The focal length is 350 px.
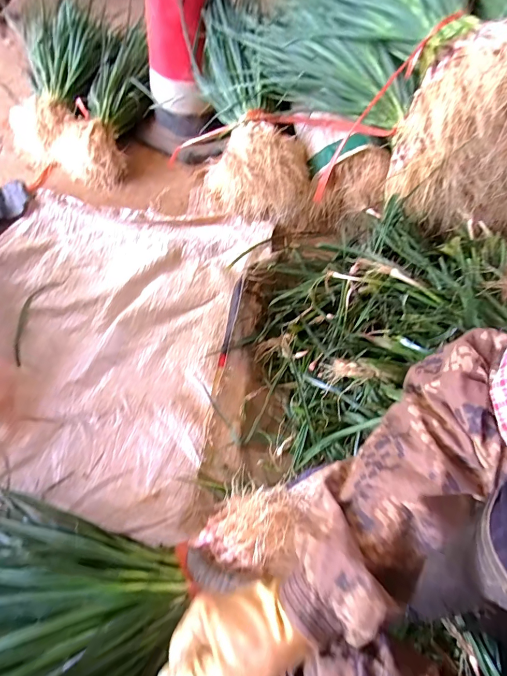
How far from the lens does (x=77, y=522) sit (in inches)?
19.99

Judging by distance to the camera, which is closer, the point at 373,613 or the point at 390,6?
the point at 373,613

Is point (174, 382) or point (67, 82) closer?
point (174, 382)

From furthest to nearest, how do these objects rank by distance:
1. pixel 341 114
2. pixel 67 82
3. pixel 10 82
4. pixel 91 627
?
pixel 10 82, pixel 67 82, pixel 341 114, pixel 91 627

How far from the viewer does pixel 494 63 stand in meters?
0.49

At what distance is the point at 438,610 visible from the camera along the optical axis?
46.8cm

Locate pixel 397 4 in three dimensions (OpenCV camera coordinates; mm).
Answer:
(243, -560, 603)

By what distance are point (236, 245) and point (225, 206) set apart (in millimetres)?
131

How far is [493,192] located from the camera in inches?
24.38

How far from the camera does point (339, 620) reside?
0.825 ft

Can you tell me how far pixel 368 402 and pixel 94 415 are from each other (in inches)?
17.83

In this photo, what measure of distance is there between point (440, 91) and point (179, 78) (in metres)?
0.57

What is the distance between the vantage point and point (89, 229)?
804 millimetres

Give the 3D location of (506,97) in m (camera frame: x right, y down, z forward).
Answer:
(0.363, -0.344, 0.508)

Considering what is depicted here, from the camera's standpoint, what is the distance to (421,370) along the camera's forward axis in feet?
1.03

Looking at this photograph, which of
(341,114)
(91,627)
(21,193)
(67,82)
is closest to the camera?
(91,627)

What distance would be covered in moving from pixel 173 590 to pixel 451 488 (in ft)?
1.15

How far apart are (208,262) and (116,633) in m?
0.64

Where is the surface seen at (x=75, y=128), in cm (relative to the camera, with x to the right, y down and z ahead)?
(-40.4, -47.6, 82.3)

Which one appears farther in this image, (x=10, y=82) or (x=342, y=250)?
(x=10, y=82)

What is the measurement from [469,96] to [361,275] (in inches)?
11.71

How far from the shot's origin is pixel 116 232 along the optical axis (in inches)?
31.62

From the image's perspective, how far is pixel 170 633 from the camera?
1.317 ft
